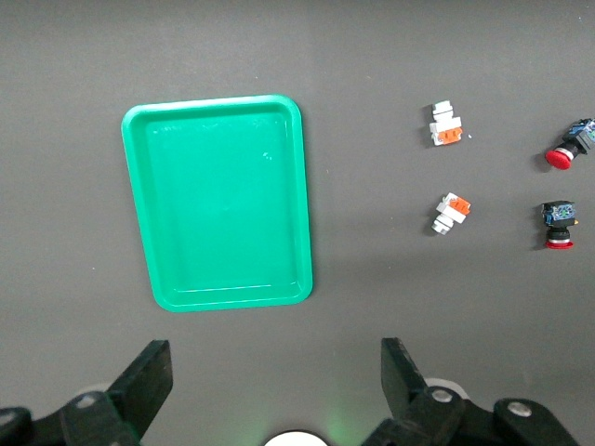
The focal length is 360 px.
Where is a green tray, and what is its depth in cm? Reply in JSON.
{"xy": [218, 171], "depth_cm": 56.9}
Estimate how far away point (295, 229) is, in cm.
58.6
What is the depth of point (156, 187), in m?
0.574
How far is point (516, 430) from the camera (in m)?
0.089
